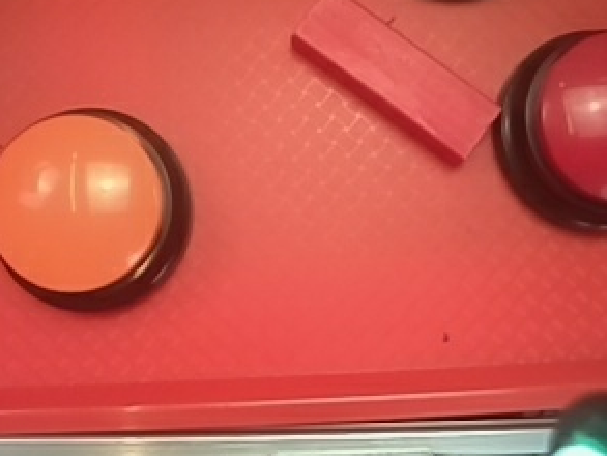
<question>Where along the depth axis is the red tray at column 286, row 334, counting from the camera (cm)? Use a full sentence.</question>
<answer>The red tray at column 286, row 334 has a depth from the camera of 29.6 centimeters.</answer>
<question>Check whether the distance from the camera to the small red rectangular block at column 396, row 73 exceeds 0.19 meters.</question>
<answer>yep</answer>
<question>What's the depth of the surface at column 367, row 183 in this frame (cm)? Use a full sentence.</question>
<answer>Relative to the camera, the surface at column 367, row 183 sits at a depth of 30.1 centimeters.</answer>
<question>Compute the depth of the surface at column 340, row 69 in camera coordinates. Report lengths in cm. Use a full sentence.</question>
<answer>The range from the camera to the surface at column 340, row 69 is 29.6 centimeters.</answer>
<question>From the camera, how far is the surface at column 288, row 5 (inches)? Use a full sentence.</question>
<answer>The distance from the camera to the surface at column 288, row 5 is 12.1 inches.</answer>
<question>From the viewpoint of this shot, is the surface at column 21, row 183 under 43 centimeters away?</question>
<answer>yep</answer>
